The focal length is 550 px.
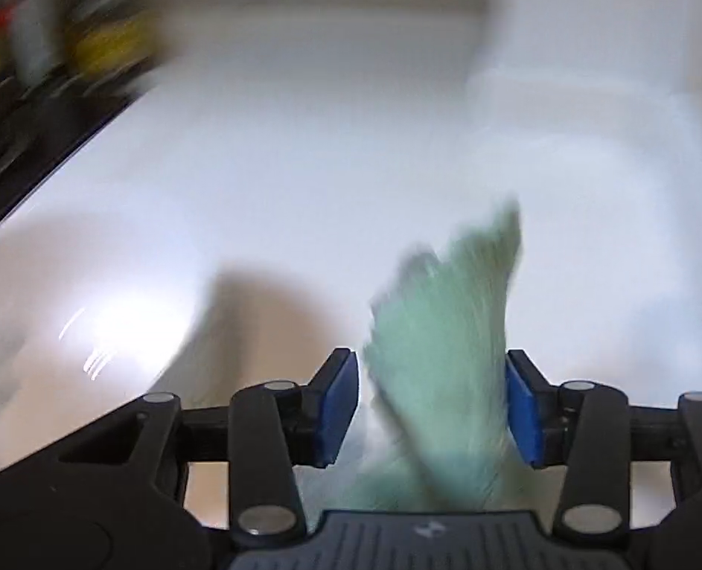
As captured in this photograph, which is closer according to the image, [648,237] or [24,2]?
[648,237]

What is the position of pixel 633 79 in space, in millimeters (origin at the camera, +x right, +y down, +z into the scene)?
(216, -157, 361)

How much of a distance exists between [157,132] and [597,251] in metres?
0.372

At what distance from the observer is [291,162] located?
15.59 inches

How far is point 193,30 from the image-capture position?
58.6cm

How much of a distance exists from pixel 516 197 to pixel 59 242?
0.925 feet

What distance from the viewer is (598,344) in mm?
251

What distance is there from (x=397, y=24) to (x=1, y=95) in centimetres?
44.8

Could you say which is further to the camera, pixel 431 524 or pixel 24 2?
pixel 24 2

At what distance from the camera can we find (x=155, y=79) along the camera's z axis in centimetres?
54.7

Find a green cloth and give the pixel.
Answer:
[446, 342]

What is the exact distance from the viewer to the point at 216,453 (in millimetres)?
91

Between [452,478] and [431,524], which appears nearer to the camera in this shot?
[431,524]

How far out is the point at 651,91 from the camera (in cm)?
35.3

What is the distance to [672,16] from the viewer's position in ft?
1.038

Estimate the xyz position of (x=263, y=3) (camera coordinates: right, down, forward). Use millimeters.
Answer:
(-108, -310, 552)

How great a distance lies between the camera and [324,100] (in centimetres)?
46.8

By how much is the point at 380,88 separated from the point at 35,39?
0.449 m
